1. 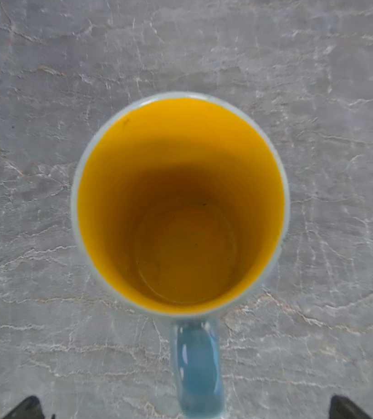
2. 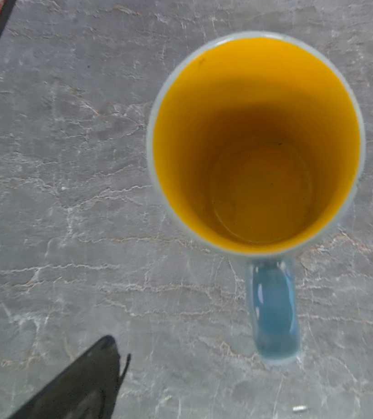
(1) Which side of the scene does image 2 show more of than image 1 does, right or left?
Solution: left
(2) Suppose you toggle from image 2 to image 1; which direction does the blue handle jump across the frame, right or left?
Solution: left
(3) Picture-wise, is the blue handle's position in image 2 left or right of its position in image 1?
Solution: right
